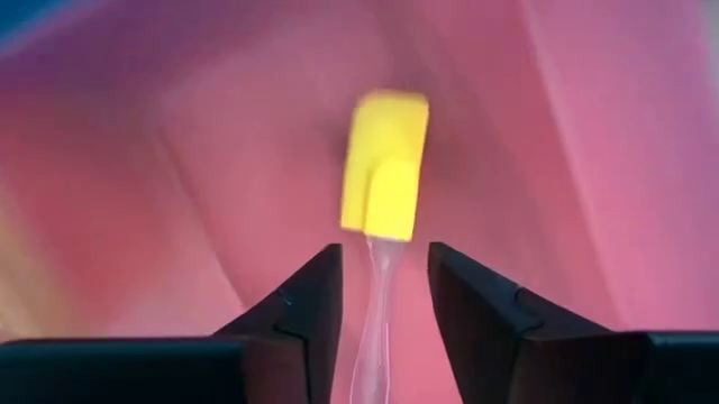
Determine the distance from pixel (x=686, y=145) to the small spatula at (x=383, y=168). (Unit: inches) Best guess: 4.8 inches.
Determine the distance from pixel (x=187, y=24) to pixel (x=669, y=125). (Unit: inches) Best guess: 8.2 inches.
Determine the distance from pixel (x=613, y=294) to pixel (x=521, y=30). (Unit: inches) Best guess: 4.9 inches.
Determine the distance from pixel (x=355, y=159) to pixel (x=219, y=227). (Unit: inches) Best guess: 3.3 inches.
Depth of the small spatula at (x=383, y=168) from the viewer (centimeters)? Its depth is about 14.5 centimeters.
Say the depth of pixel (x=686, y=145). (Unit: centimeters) Close to 14.6 centimeters.
